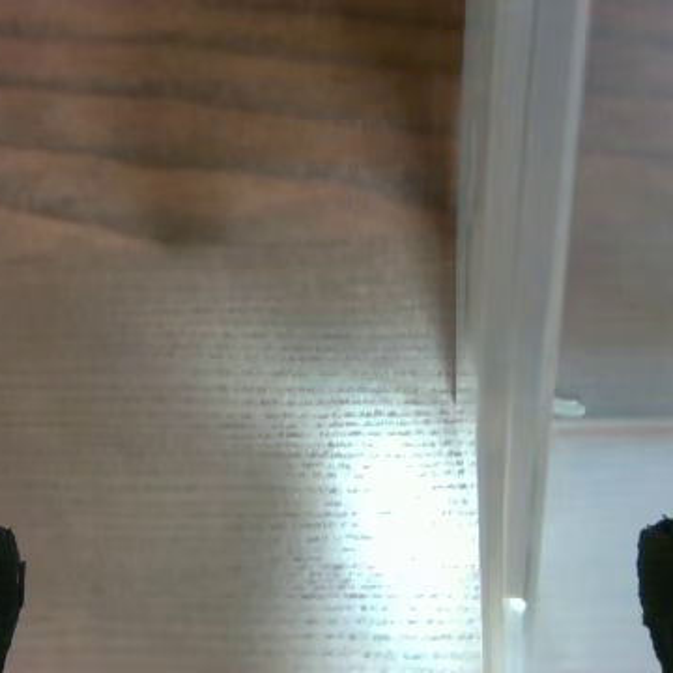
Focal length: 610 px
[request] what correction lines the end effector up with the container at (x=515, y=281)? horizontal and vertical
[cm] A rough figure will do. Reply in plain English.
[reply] Needs 5 centimeters right and 1 centimeter up to point at the container at (x=515, y=281).
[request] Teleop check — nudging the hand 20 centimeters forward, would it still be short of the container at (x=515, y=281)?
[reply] no
